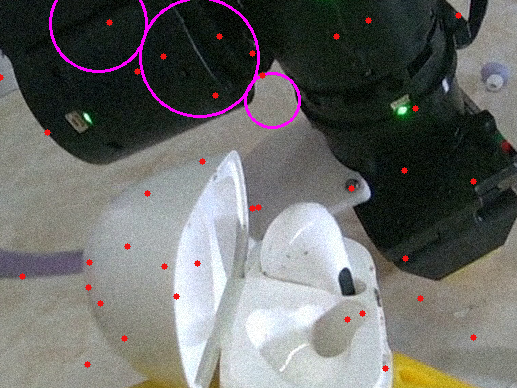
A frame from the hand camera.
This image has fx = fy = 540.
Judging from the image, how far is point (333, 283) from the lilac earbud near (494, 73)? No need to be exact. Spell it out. thirty-eight centimetres
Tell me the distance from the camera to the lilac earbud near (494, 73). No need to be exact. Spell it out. forty centimetres
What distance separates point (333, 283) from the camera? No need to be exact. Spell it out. eight centimetres
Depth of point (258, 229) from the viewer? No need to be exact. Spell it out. twenty-two centimetres
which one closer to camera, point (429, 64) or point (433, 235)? point (429, 64)
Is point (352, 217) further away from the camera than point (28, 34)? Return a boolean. true
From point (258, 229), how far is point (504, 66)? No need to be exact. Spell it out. twenty-nine centimetres
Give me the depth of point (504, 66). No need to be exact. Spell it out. forty centimetres
